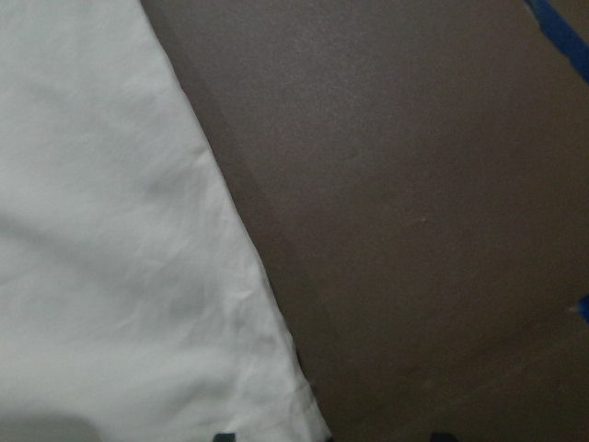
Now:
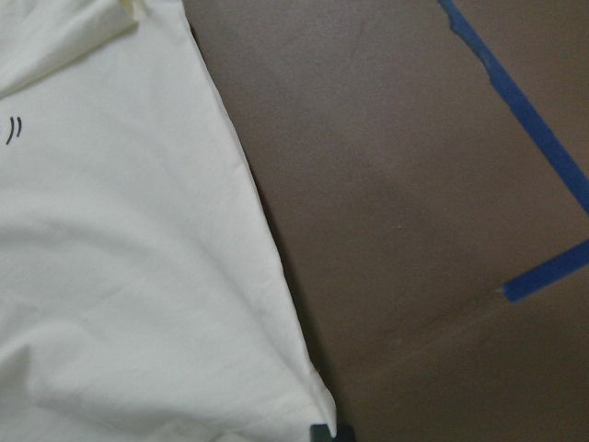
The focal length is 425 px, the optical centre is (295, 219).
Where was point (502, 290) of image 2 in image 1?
[577, 309]
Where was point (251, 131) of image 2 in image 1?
[219, 92]
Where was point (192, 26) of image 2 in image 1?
out of view
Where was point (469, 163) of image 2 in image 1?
[519, 133]
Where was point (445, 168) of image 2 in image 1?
[487, 139]
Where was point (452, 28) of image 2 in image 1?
out of view
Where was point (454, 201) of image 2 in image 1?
[501, 183]
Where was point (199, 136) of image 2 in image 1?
[147, 99]
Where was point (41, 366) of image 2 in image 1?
out of view
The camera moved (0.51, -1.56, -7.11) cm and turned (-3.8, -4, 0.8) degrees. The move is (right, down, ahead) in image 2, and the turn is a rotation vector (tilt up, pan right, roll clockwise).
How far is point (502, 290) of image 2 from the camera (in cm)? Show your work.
In image 1: (577, 309)
Lens distortion: small
Corrected for the turn = (577, 309) rotated by (3.8, 4, -0.8) degrees = (619, 279)
Shift in x = 619 - 502 = 117 px
Pixels from centre = 619 - 295 = 324 px
Depth = (focal length * move right - pixels from centre * move ahead) / shift = (425 * 0.51 - 324 * (-7.11)) / 117 = (216.75 - (-2303.64)) / 117 = 2520.39 / 117 = 21.5 cm
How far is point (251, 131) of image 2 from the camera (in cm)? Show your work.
In image 1: (219, 92)
Lens distortion: small
Corrected for the turn = (219, 92) rotated by (3.8, 4, -0.8) degrees = (246, 63)
Shift in y = 63 - 131 = -68 px
Pixels from centre = 63 - 219 = -156 px
Depth = (focal length * move down - pixels from centre * move ahead) / shift = (425 * (-1.56) - (-156) * (-7.11)) / (-68) = (-663 - 1109.16) / (-68) = -1772.16 / (-68) = 26.1 cm
